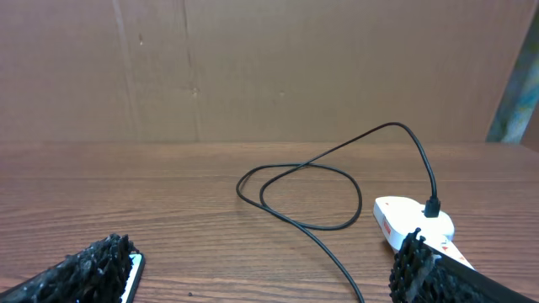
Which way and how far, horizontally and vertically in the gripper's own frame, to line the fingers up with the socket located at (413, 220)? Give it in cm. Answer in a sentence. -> Move the gripper 16.2 cm to the right and 12.7 cm down.
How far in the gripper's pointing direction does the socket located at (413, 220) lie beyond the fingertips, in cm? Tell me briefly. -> 17.3 cm or so.
